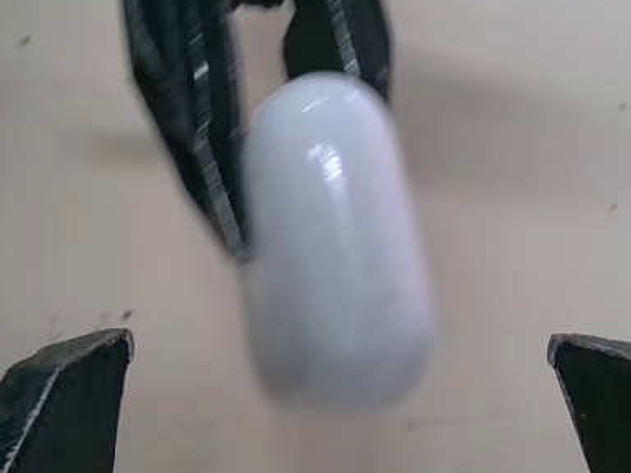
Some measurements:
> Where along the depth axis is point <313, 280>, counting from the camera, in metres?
0.091
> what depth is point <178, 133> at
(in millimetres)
105
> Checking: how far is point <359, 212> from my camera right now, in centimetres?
9.2
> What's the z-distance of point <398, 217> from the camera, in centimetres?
9.4
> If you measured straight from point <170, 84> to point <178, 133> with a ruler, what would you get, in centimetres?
0.8
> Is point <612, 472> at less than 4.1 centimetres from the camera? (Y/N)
N
